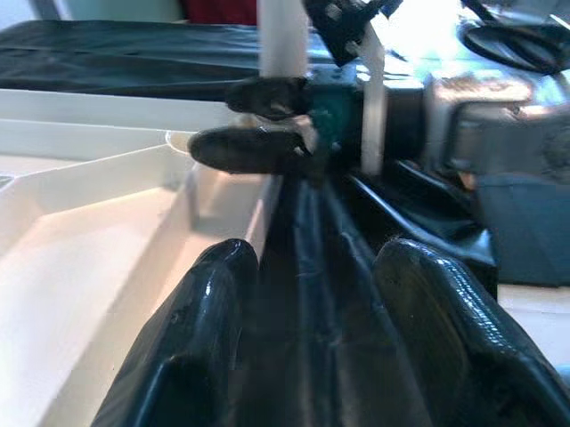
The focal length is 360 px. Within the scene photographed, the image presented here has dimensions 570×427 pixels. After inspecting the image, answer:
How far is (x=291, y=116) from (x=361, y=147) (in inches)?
1.65

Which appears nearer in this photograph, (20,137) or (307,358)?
(307,358)

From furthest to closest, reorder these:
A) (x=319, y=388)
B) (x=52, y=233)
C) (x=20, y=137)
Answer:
(x=20, y=137), (x=52, y=233), (x=319, y=388)

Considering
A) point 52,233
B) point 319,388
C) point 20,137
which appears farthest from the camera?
point 20,137

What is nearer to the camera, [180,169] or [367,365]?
[367,365]

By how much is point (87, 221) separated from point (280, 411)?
0.149m

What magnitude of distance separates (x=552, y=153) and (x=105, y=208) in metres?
0.238

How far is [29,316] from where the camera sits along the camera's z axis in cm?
15.8

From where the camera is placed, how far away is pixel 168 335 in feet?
0.200

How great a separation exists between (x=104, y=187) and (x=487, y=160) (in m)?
0.212

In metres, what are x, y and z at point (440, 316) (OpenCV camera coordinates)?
(0.029, 0.019, 0.068)

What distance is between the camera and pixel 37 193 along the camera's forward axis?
0.677 ft

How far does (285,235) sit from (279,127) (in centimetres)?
6.2

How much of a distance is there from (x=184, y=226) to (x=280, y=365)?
3.57 inches

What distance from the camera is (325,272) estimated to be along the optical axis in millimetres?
195

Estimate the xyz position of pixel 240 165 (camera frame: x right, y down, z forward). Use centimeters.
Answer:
(-2.8, -2.8, 21.0)

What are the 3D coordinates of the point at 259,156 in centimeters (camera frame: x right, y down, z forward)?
(-1.7, -3.3, 20.5)

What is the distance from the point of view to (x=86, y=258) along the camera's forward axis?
184 mm

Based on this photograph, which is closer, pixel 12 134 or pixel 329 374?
pixel 329 374

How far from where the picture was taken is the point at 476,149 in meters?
0.176

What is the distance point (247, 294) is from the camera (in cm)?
9.2

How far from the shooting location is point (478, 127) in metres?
0.171

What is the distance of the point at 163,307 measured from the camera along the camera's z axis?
0.070m
